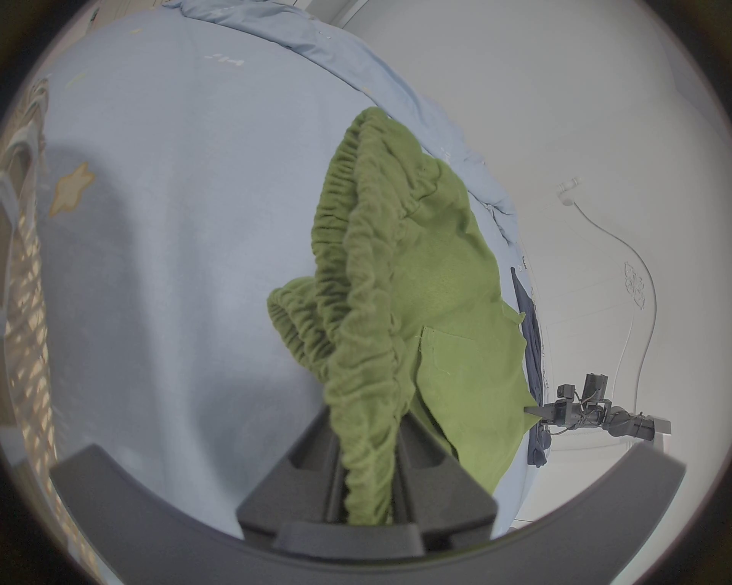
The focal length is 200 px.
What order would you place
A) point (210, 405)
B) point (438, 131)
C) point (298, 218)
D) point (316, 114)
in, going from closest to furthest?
point (210, 405) < point (298, 218) < point (316, 114) < point (438, 131)

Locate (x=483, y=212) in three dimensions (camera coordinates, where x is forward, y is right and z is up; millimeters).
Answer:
(566, 389, 263)

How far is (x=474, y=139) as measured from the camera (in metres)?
1.12

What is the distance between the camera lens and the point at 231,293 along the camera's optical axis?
0.277 ft

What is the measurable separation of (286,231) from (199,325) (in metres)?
0.07

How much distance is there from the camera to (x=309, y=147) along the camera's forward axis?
0.15 metres

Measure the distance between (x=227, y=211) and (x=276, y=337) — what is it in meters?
0.07

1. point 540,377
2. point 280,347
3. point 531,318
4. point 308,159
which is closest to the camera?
point 280,347

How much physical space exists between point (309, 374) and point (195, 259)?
8.2cm

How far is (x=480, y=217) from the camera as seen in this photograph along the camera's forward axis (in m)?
0.50

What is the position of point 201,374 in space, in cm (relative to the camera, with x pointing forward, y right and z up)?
(6.6, -7.1, -3.6)

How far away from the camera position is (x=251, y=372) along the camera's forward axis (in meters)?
0.08

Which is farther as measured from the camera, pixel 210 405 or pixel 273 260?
pixel 273 260

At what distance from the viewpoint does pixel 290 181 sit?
0.12m

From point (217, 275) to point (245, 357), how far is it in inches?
1.63

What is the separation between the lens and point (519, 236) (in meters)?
1.01

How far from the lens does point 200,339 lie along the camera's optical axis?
7.0 centimetres

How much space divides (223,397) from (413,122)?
546 mm

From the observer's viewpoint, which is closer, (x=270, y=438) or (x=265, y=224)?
(x=270, y=438)

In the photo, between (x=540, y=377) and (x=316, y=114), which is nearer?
(x=316, y=114)

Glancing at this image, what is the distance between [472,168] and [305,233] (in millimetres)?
605

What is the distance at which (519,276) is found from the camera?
0.71 metres

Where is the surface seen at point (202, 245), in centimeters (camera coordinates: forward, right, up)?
(8.0, -8.2, 2.3)
